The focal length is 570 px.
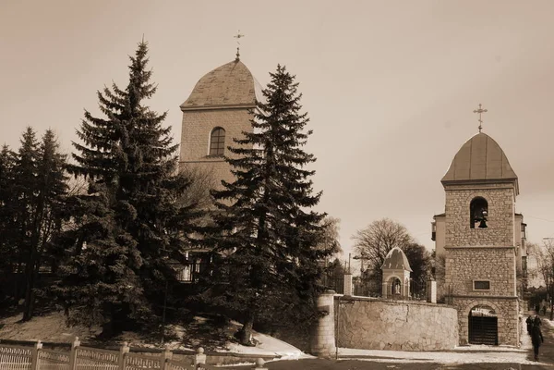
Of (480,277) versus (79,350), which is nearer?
(79,350)

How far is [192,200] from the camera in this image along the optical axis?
90.4 ft

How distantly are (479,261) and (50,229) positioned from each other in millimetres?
20759

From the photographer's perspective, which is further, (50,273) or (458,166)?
(458,166)

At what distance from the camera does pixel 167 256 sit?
19.7m

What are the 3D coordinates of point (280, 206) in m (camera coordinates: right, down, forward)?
(0.11, 0.76, 19.86)

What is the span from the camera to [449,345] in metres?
25.2

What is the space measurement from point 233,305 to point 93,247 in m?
4.61

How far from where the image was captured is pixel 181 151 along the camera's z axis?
111ft

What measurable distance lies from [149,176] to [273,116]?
4.79 meters

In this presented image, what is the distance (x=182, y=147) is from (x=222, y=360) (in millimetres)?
19231

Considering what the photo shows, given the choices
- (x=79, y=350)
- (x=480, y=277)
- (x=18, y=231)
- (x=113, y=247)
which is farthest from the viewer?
(x=480, y=277)

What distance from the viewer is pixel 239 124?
108ft

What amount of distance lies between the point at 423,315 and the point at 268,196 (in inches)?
368

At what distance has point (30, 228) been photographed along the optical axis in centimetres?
2398

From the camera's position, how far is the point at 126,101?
19844 millimetres

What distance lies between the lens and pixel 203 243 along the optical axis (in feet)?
62.5

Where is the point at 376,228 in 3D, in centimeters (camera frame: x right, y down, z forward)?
(1098, 485, 6281)

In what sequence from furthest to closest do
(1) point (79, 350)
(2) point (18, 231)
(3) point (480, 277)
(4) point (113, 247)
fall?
(3) point (480, 277) → (2) point (18, 231) → (4) point (113, 247) → (1) point (79, 350)

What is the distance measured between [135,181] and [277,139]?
16.7 ft

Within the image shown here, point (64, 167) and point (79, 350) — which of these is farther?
point (64, 167)

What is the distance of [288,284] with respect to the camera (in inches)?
747

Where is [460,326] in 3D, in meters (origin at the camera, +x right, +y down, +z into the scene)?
(9.00, 6.91, 27.88)
